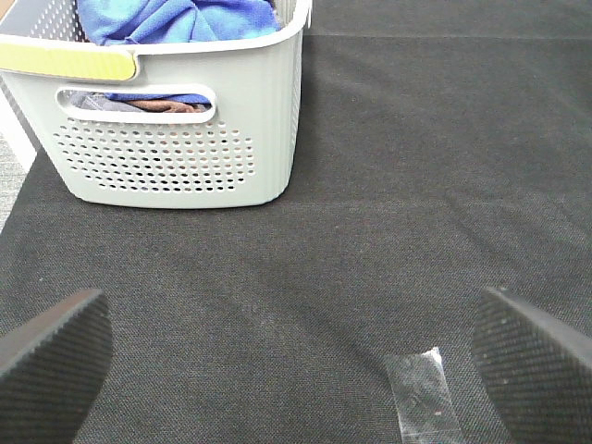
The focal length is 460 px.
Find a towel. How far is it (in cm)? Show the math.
Pixel: (177, 18)
Opposite edges: (80, 22), (277, 22)
Size in the image = 277 - 80 = 197 px
True size ≈ 23.2 cm
Depth = focal length · true size / size in the image = 460 · 23.2 / 197 = 54.2 cm
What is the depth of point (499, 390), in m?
0.110
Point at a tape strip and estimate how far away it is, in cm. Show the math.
Pixel: (421, 389)
Opposite edges: (396, 407), (451, 393)
Size in the image = √((451 - 396)² + (407 - 393)²) = 57 px
True size ≈ 4.4 cm
Depth = focal length · true size / size in the image = 460 · 4.4 / 57 = 35.5 cm
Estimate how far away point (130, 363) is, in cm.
36.5
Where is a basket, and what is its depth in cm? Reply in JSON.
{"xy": [186, 139], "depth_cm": 38.5}
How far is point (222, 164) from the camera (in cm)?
41.3
